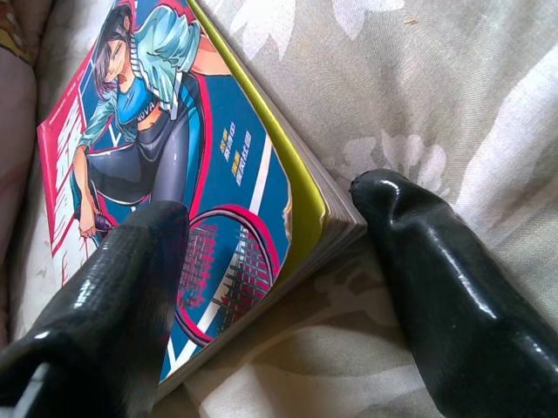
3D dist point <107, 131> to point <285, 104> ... 10.1 cm.
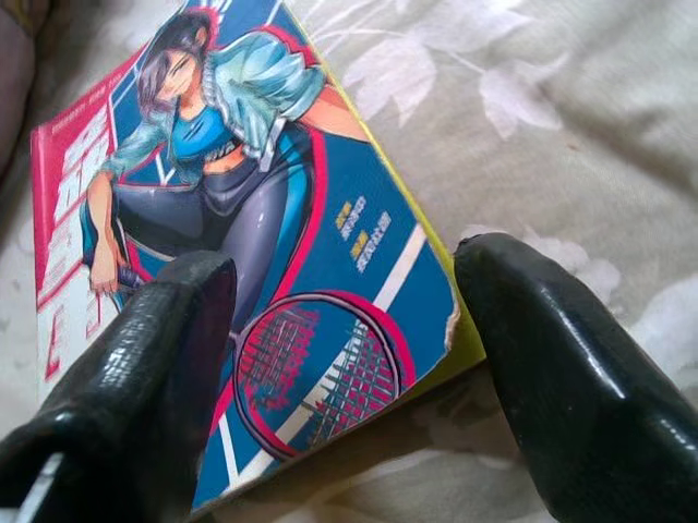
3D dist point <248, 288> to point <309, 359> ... 2.9 cm.
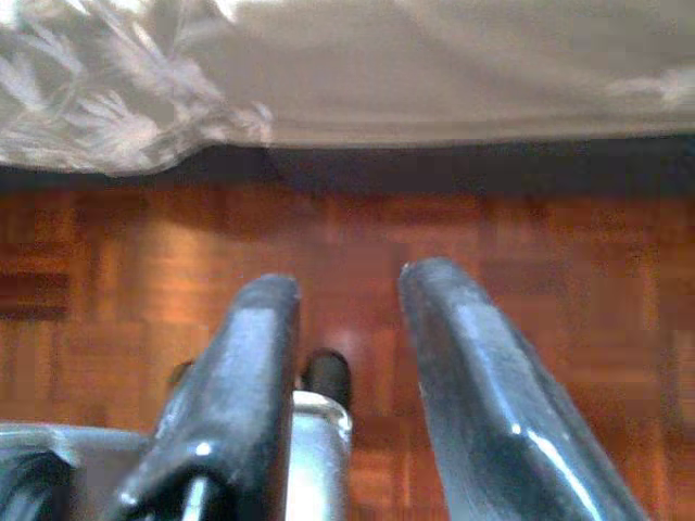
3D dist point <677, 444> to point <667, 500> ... 8.3 cm.
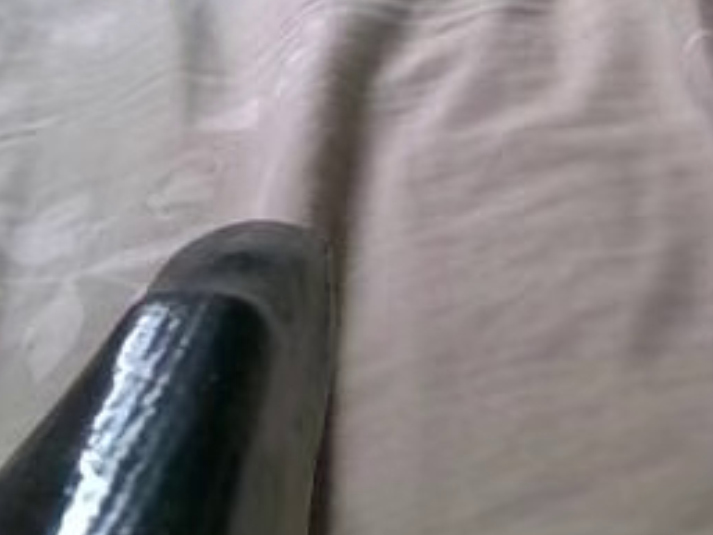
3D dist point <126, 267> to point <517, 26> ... 16.0 cm.
